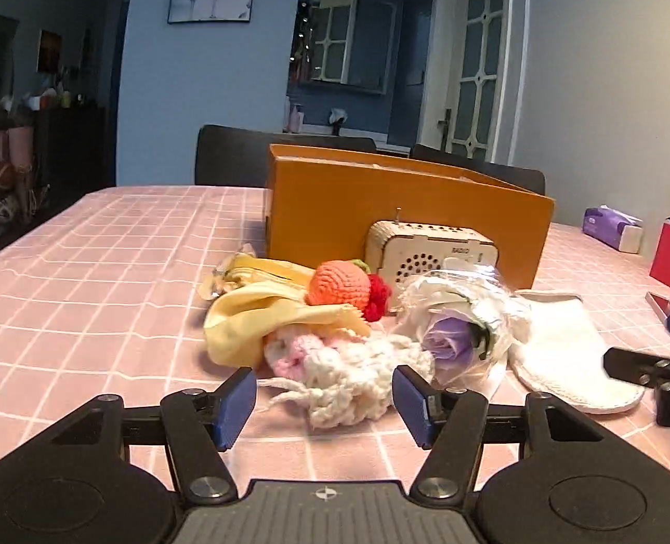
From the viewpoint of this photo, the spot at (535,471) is 5.9 cm away.
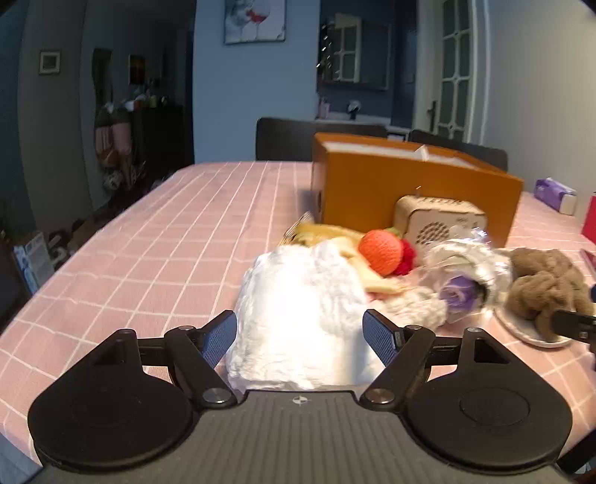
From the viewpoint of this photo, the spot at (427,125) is 184.2 cm away.
